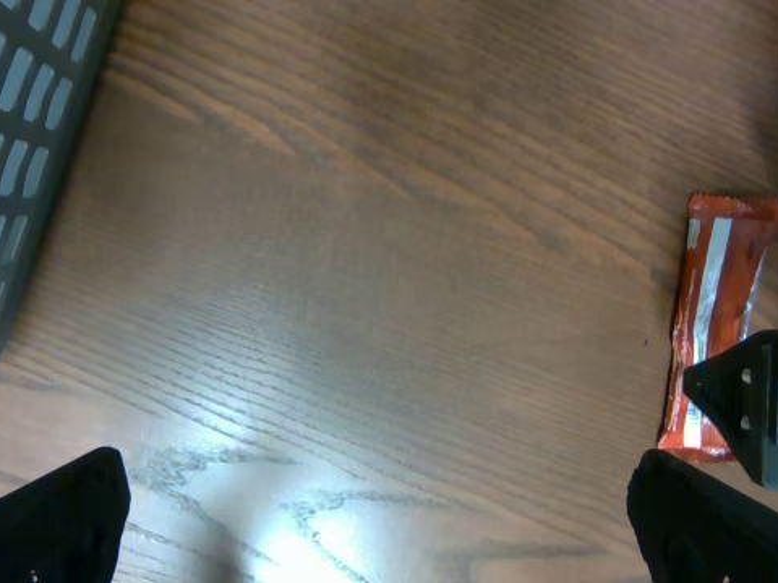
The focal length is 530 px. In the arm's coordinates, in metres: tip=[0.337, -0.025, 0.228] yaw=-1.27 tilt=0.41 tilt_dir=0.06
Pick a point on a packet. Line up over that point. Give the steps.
Packet: pixel (731, 229)
Spot straight below the gripper: (335, 323)
Offset right in the image ≈ 0.258 m
Offset up in the image ≈ 0.063 m
Image right, in the arm's axes = (cos(yaw), sin(yaw)) = (cos(-1.27), sin(-1.27)) = (0.296, -0.955)
Image up, in the arm's axes = (-sin(yaw), cos(yaw)) = (0.955, 0.296)
Move = offset right × image right + offset up × image up = 0.258 × (0.296, -0.955) + 0.063 × (0.955, 0.296) = (0.137, -0.228) m
New position = tip + move = (0.337, -0.025) + (0.137, -0.228) = (0.474, -0.253) m
Distance to move = √(0.137² + (-0.228)²) = 0.266 m
Already lined up (within 0.02 m)? 0.266 ≥ 0.02, so no
